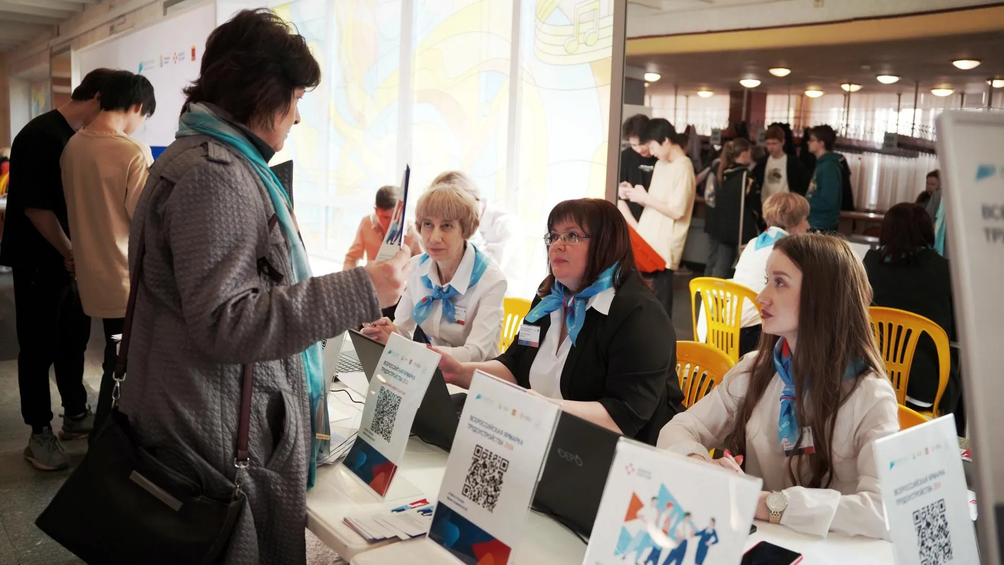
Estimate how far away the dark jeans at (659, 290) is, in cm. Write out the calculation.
Endpoints: (644, 273), (672, 316)
Real size ≈ 31.8 cm
Apparent size = √((672 − 644)² + (316 − 273)²) = 51 px
Focal length ≈ 790 px
Depth = focal length × real size ÷ apparent size = 790 × 31.8 ÷ 51 = 492.6 cm
